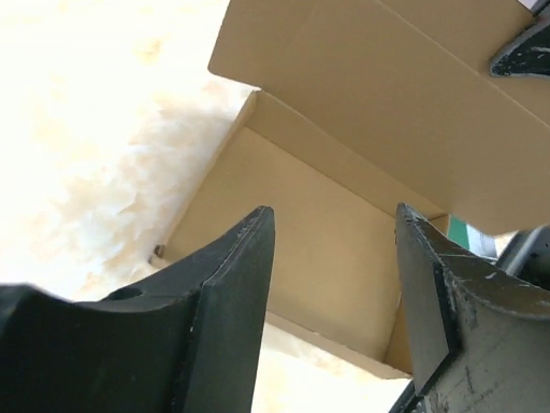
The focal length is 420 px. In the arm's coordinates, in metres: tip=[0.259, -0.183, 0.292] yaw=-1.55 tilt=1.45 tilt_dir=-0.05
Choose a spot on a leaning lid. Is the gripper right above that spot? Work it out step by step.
Leaning lid: pixel (411, 86)
Spot straight below the gripper: (190, 336)
Offset right in the image ≈ 0.104 m
Offset up in the image ≈ 0.161 m
Image right, in the arm's axes = (cos(yaw), sin(yaw)) = (cos(-1.55), sin(-1.55)) = (0.021, -1.000)
Image up, in the arm's axes = (-sin(yaw), cos(yaw)) = (1.000, 0.021)
Move = offset right × image right + offset up × image up = 0.104 × (0.021, -1.000) + 0.161 × (1.000, 0.021) = (0.163, -0.101) m
New position = tip + move = (0.259, -0.183) + (0.163, -0.101) = (0.422, -0.284) m
Length of the move = √(0.163² + (-0.101)²) = 0.192 m
Lined up (within 0.02 m)? 0.192 ≥ 0.02, so no
